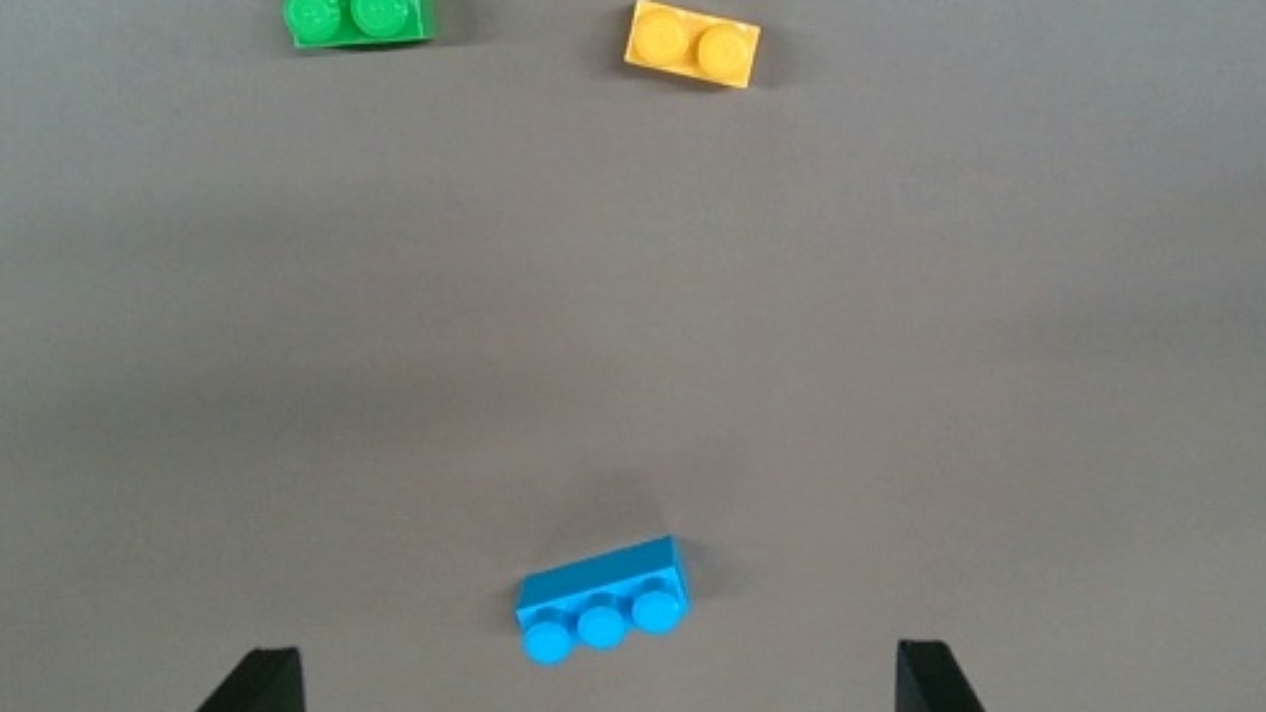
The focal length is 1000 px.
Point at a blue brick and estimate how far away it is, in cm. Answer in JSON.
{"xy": [602, 599], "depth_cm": 56.4}
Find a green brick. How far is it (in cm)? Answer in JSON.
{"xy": [354, 11], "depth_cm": 46.6}
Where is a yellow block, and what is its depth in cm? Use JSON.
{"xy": [692, 42], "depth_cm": 49.3}
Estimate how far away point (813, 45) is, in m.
0.528
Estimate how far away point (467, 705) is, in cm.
61.8
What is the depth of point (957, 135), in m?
0.543
